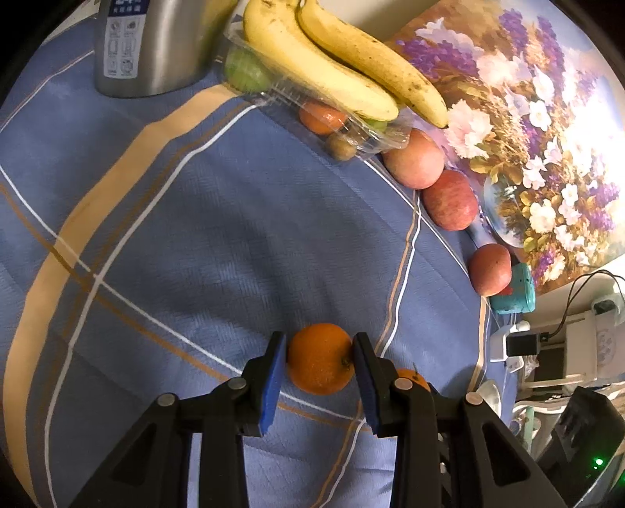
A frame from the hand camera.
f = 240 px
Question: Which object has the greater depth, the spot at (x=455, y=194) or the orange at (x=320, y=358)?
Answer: The spot at (x=455, y=194).

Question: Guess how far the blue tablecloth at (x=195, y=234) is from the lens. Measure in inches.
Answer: ~4.9 inches.

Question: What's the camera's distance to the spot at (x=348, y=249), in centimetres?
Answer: ~18.3 centimetres.

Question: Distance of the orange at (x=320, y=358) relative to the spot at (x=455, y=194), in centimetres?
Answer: ~24.3 centimetres.

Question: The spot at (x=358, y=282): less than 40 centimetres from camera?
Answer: Yes.

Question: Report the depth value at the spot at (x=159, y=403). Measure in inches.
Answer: ~2.3 inches.

